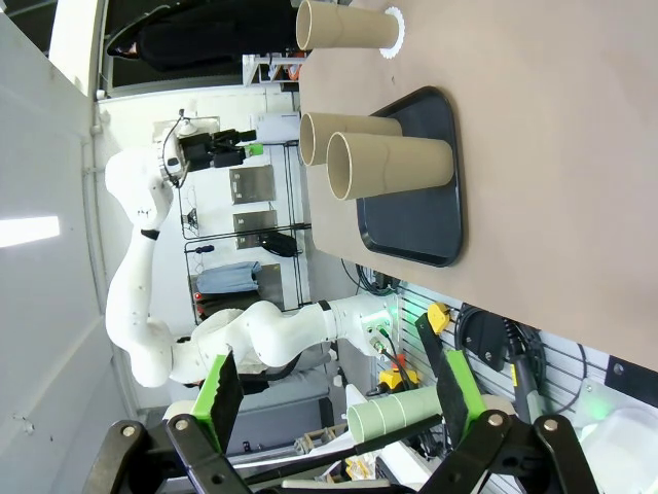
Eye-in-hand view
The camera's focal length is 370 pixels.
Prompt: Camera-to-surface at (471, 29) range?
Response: 38.9 cm.

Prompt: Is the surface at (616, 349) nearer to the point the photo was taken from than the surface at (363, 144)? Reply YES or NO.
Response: YES.

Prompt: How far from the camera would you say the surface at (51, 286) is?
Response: 244.7 cm.

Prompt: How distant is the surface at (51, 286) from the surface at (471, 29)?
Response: 324.6 cm.

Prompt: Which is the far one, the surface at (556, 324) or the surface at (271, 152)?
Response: The surface at (271, 152).

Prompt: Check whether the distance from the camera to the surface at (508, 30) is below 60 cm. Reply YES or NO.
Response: YES.

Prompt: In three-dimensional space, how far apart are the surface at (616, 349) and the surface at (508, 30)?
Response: 35.7 cm.

